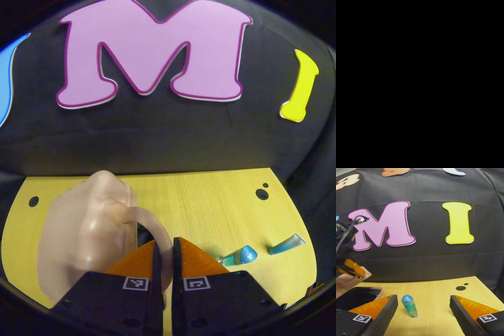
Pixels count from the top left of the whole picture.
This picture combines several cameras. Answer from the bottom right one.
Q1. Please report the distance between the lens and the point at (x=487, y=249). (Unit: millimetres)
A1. Approx. 539 mm.

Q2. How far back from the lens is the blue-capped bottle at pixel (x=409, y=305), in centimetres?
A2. Approx. 27.6 cm.

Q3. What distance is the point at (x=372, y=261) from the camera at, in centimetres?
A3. Approx. 55.8 cm.

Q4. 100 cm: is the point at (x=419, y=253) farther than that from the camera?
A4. No.

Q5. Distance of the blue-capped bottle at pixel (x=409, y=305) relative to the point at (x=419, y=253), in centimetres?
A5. Approx. 32.3 cm.

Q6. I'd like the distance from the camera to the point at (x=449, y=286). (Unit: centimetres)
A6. Approx. 53.1 cm.

